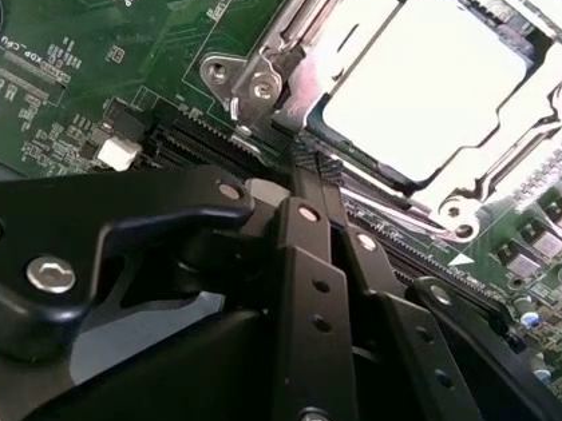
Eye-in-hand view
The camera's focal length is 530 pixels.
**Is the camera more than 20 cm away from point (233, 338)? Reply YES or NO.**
NO

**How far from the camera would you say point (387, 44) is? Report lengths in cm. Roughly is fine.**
Maybe 13 cm.

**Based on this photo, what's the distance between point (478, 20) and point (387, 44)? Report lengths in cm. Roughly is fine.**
It's about 2 cm.

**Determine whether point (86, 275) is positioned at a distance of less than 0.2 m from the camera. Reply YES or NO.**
YES

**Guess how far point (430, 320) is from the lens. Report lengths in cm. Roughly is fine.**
It's about 10 cm away.

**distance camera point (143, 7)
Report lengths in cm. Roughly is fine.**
Around 14 cm.

